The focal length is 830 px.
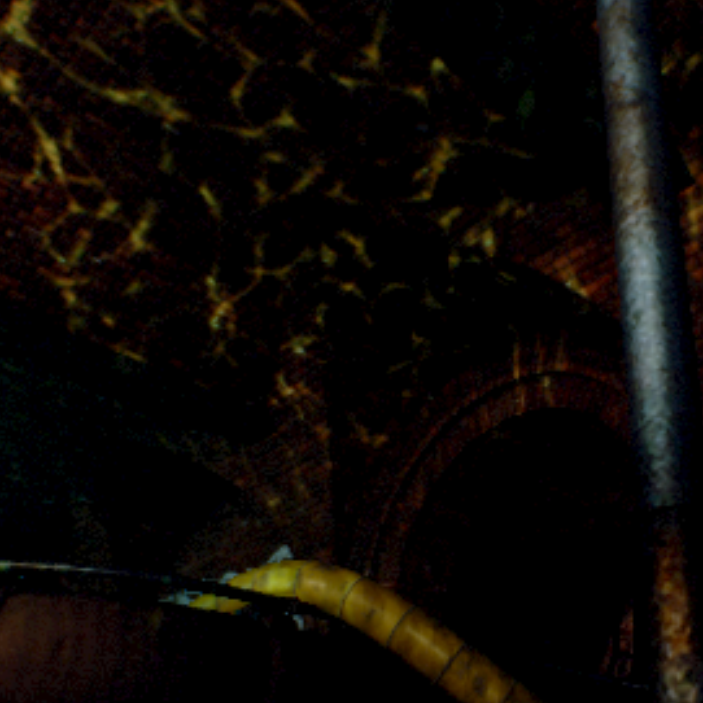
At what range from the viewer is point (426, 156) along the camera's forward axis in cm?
615

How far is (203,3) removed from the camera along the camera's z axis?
5.48 meters

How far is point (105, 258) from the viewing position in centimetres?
751

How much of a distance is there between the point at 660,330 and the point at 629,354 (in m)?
0.05

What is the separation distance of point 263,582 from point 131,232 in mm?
2992

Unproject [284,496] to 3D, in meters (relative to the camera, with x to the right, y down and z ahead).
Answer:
(-0.68, 1.65, 9.29)

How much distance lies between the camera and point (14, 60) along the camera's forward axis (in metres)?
6.17

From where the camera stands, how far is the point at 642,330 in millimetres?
1073

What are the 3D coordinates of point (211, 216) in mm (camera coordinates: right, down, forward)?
(-1003, -974, 7132)

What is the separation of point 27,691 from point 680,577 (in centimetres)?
578

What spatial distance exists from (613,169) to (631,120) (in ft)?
0.26

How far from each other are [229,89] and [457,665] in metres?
4.30

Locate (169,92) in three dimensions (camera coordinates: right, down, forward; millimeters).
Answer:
(-1094, -1615, 6180)

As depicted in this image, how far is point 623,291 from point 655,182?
0.18 meters

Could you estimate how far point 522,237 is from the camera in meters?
6.47

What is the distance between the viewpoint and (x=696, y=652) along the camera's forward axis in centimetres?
82

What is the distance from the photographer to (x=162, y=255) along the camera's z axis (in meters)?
7.49

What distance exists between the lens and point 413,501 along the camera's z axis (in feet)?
27.8
